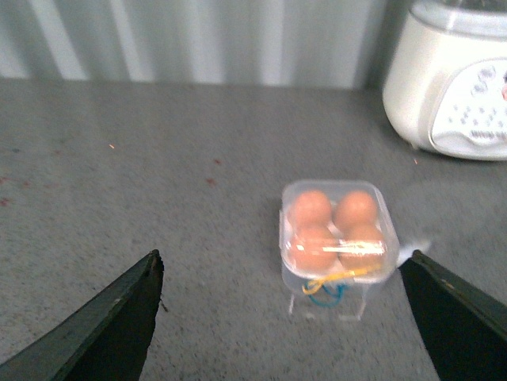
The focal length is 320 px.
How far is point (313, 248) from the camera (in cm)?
26.1
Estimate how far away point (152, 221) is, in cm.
36.3
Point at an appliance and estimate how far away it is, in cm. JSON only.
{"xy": [444, 94], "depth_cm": 38.7}
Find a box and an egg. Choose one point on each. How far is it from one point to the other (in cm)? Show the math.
Box: pixel (338, 240), depth ≈ 27.3 cm
Egg: pixel (356, 209), depth ≈ 29.4 cm
Difference in the image plane ≈ 3.4 cm
Depth difference = 29.4 - 27.3 = 2.1 cm
Straight-line distance = sqrt(difference in the image plane^2 + depth difference^2) = sqrt(3.4^2 + 2.1^2) = 4.0 cm
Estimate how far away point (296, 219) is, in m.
0.290
